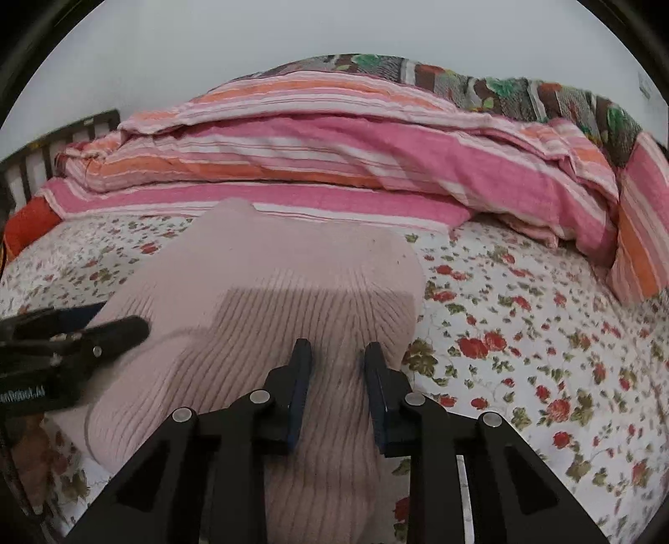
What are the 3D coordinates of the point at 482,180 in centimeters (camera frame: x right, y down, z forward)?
(19.6, -14.2, 29.3)

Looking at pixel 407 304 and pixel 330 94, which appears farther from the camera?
pixel 330 94

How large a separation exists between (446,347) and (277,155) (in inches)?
13.75

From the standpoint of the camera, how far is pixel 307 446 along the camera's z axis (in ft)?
0.29

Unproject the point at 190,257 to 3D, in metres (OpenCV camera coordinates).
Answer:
(-0.113, -0.021, 0.170)

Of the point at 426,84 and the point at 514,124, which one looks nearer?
the point at 514,124

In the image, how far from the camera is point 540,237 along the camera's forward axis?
316 millimetres

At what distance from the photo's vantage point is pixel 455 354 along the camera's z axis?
15.1 centimetres

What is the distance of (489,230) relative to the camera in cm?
33.4

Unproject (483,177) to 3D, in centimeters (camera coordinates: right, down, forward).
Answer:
(19.7, -14.6, 29.1)

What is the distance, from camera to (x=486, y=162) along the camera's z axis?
11.17 inches

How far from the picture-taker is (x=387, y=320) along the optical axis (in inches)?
5.02

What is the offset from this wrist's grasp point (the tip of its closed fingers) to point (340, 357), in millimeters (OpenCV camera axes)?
(-1, -3, -15)

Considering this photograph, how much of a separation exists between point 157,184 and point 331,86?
425 millimetres

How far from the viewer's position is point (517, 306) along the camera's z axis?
196mm

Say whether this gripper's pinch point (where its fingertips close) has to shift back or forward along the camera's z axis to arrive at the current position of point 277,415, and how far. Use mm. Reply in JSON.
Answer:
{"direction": "back", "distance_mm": 58}

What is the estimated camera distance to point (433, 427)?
0.06m

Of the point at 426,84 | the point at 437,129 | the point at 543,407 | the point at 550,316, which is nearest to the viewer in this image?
the point at 543,407

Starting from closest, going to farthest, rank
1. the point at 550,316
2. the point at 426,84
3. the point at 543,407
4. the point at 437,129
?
the point at 543,407, the point at 550,316, the point at 437,129, the point at 426,84

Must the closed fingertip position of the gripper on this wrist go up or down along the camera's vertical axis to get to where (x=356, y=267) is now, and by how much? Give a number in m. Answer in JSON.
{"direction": "up", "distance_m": 0.047}

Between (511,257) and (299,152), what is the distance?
0.33 m

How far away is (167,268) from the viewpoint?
15.6 cm

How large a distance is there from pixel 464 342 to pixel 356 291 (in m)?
0.09

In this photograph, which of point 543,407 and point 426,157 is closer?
point 543,407

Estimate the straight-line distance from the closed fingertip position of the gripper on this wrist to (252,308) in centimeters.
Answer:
5.4

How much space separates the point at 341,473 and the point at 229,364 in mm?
69

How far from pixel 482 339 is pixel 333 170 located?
30.2cm
